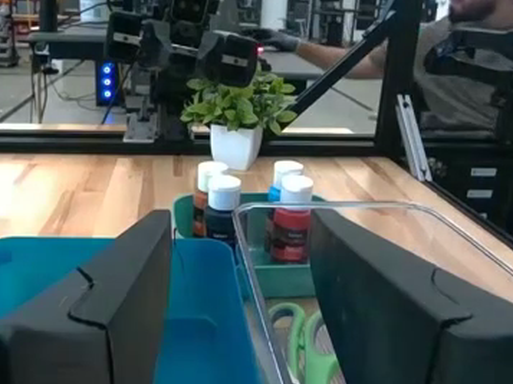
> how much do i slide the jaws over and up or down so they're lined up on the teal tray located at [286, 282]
Before approaching the teal tray located at [286, 282], the arm must first move 61 millimetres to the right and 182 millimetres down.
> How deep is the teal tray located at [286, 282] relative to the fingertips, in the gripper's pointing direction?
The approach depth from the fingertips to the teal tray located at [286, 282] is about 226 millimetres.
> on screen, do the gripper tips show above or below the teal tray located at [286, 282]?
The gripper tips appear above the teal tray located at [286, 282] in the shot.
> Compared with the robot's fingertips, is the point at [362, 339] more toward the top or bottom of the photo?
The point at [362, 339] is closer to the bottom edge than the robot's fingertips.
